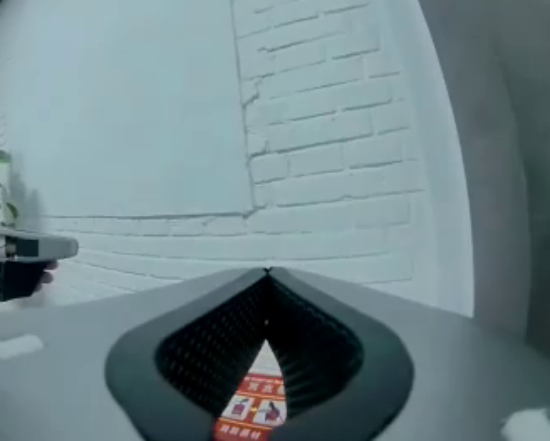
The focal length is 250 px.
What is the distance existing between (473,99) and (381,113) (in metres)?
0.190

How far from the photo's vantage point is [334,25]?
450 mm

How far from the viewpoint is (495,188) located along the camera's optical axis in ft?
1.022

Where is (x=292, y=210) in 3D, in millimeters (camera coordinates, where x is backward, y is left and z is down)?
(-571, -39, -22)

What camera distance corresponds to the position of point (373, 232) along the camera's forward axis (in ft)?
1.719

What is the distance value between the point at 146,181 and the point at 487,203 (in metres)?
0.801

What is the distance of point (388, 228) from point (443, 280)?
16.2cm

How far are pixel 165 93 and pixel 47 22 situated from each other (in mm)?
1171

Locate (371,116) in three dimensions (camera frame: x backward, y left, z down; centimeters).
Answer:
(-47.5, -20.4, -20.6)

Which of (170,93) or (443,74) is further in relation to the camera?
(170,93)

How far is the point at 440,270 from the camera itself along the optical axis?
0.491 m

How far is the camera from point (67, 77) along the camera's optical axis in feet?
2.539

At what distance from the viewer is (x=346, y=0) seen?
1.395 ft

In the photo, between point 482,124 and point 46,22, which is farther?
point 46,22

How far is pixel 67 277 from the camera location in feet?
3.150

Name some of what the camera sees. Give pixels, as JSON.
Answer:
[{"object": "box", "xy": [250, 415]}]

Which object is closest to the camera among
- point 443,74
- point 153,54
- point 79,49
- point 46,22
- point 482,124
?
point 482,124

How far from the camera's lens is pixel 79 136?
2.567ft
